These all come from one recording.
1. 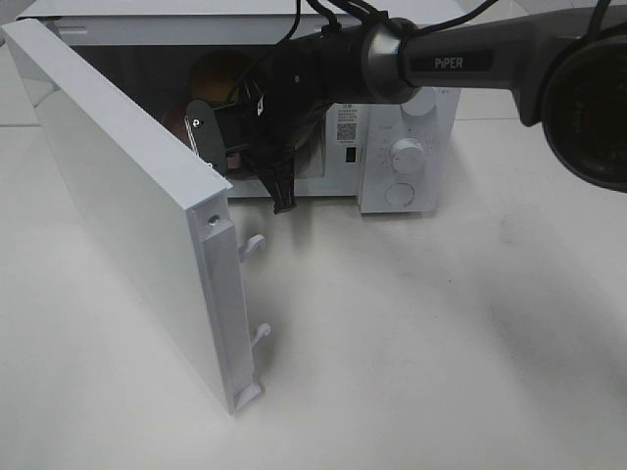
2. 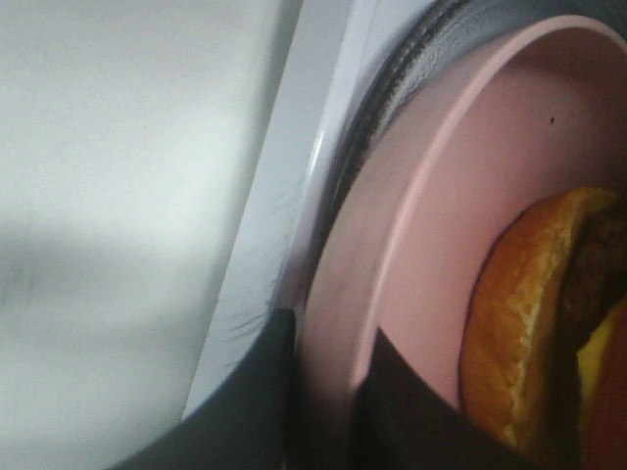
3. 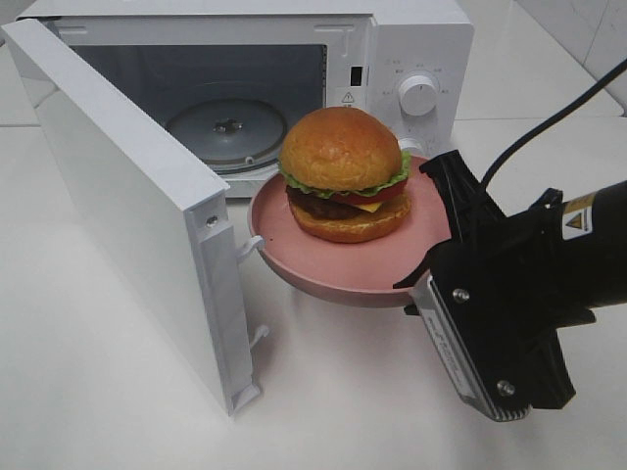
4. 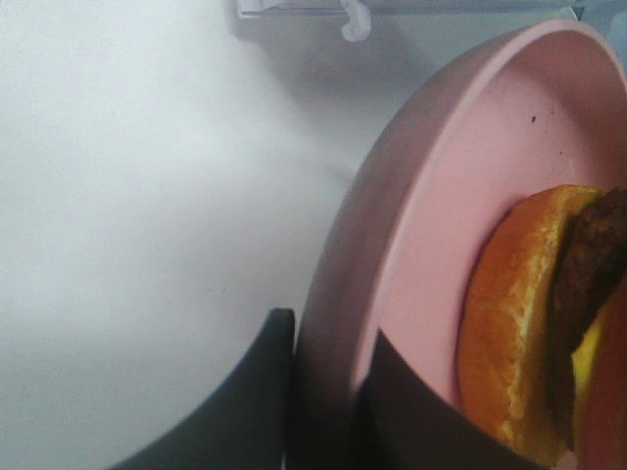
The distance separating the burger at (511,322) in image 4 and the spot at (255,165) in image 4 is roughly 6.2 inches.
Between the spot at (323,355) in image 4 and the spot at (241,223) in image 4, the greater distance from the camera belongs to the spot at (241,223) in image 4.
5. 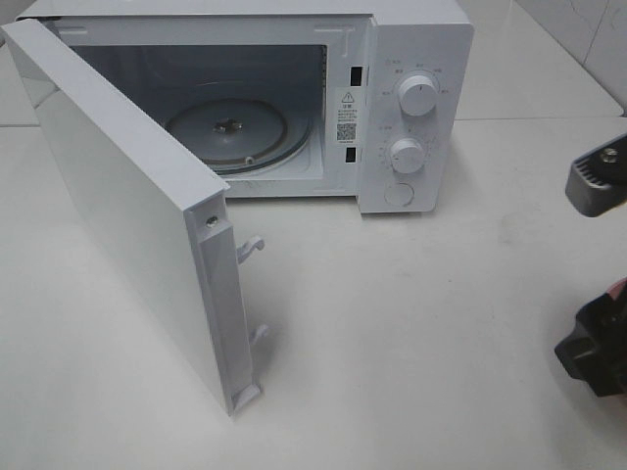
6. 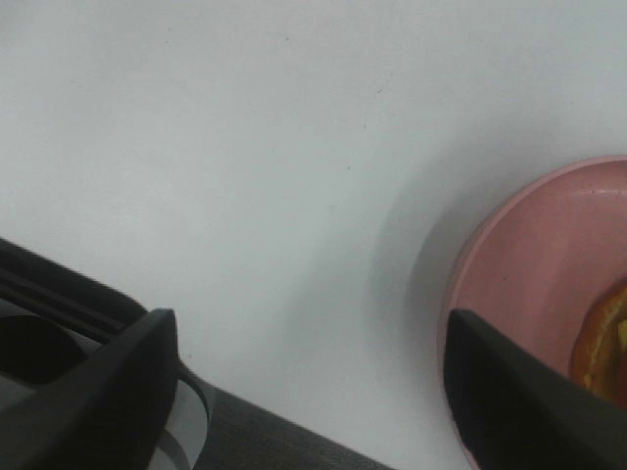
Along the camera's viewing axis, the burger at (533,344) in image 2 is 6.5 inches out.
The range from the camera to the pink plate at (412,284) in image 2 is 6.1 inches.
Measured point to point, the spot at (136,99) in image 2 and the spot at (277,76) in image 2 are 2.0 inches apart.
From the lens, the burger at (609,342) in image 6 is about 9.8 inches away.
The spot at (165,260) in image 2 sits 6.4 inches from the camera.
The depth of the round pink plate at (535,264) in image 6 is 10.8 inches.
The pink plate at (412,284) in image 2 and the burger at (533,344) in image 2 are 1.9 inches apart.
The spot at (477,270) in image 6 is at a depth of 10.6 inches.
